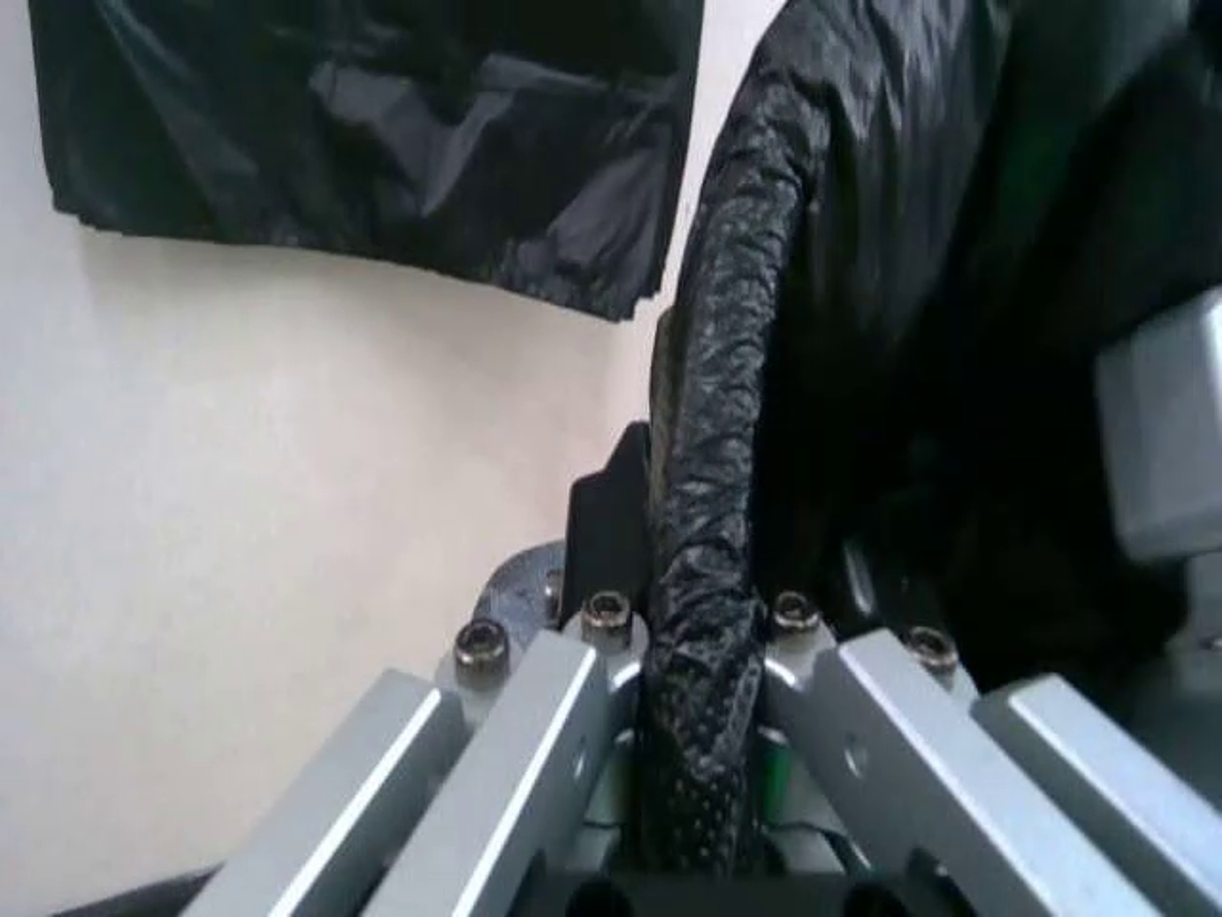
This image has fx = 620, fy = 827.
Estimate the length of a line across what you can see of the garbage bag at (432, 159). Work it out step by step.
Real span ≈ 30.4 cm
Edges: (44, 159), (682, 159)
Apparent span = 682 - 44 = 638 px
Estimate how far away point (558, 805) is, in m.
0.075
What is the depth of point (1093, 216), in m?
0.137
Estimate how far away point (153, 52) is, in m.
0.277
